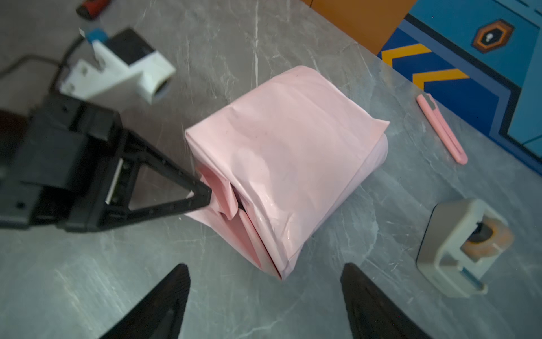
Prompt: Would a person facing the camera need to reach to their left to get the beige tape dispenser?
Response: Yes

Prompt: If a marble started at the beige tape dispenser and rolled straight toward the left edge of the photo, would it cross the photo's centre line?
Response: Yes

